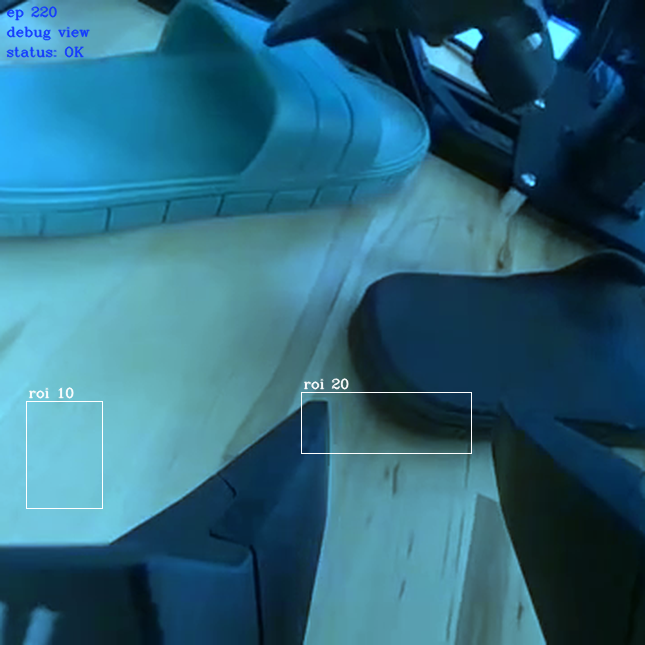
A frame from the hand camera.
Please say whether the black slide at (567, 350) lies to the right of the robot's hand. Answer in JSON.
{"value": true}
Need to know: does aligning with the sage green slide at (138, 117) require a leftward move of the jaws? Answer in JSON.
{"value": true}
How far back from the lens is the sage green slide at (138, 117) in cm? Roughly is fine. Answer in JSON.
{"value_cm": 30}
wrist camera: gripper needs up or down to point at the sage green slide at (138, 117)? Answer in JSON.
{"value": "up"}
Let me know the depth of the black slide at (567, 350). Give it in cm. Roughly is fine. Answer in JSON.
{"value_cm": 30}
